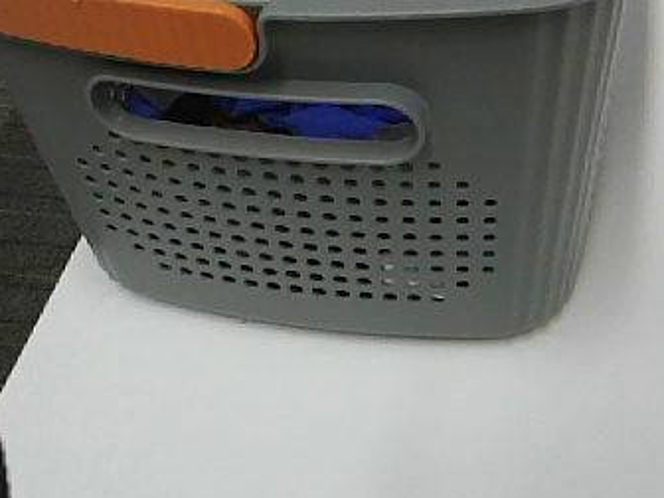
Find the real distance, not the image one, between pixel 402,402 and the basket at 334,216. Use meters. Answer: 0.096
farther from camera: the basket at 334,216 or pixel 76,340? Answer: pixel 76,340
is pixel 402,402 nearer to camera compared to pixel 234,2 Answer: Nope.
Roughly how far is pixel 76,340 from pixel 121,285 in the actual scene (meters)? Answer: 0.033
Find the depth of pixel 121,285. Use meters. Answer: 0.469
